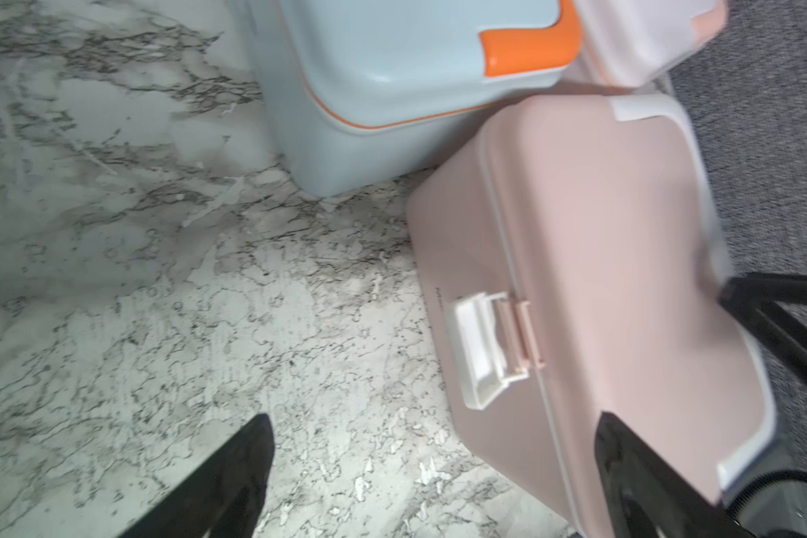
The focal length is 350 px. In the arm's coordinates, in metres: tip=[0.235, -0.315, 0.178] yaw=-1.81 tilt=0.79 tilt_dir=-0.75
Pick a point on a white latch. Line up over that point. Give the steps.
White latch: pixel (483, 314)
Where the gripper would land: (319, 356)
Gap right in the image ≈ 0.052 m
Gap up in the image ≈ 0.027 m
Image right, in the arm's axes = (cos(yaw), sin(yaw)) = (cos(-1.81), sin(-1.81)) = (-0.237, -0.972)
Image up, in the arm's axes = (-sin(yaw), cos(yaw)) = (0.972, -0.237)
Move = gap right · image right + gap up · image up = 0.052 · (-0.237, -0.972) + 0.027 · (0.972, -0.237) = (0.014, -0.057) m
Target = tip + move = (0.235, -0.315) + (0.014, -0.057) = (0.249, -0.372) m
Distance to move = √(0.014² + (-0.057)²) = 0.059 m
Lined up already (within 0.02 m)? 0.059 ≥ 0.02, so no
